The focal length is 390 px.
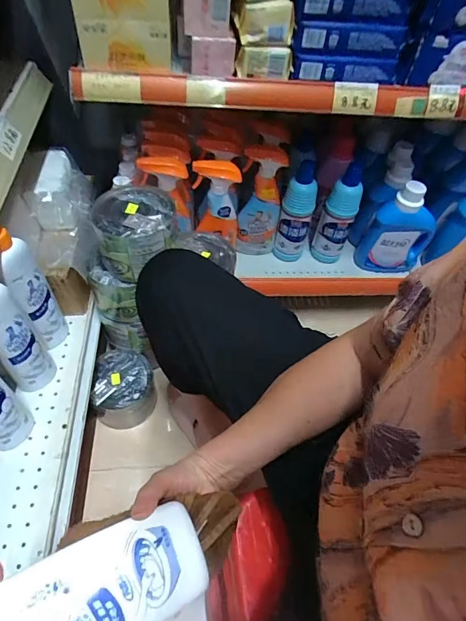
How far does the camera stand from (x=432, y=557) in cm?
22.3

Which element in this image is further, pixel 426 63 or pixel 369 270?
pixel 369 270

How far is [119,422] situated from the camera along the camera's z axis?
0.836 m

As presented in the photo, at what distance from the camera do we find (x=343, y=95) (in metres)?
0.657

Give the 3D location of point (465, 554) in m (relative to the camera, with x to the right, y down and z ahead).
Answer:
(0.127, 0.133, 0.214)

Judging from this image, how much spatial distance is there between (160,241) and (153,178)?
155 mm

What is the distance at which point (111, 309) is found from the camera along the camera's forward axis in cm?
72.0

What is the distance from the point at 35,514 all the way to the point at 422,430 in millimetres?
554

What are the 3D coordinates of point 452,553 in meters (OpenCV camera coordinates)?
(0.122, 0.135, 0.218)

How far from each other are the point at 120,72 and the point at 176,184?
19.9 centimetres

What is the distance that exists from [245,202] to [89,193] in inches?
12.83

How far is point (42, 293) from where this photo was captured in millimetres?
642

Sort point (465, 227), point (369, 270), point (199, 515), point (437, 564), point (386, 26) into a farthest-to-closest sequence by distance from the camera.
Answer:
point (369, 270) → point (465, 227) → point (386, 26) → point (199, 515) → point (437, 564)

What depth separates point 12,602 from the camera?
285 mm

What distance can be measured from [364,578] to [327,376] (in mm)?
185

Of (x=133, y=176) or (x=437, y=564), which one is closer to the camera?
(x=437, y=564)

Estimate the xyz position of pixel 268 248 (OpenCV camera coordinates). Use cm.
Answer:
(8.6, -15.3, 96.5)

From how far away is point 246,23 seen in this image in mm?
616

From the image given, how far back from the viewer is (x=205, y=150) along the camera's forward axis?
79.7 centimetres

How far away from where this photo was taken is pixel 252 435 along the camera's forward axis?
429 millimetres

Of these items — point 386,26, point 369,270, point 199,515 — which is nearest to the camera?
point 199,515

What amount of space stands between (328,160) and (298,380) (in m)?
0.748

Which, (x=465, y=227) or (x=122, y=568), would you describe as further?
(x=465, y=227)
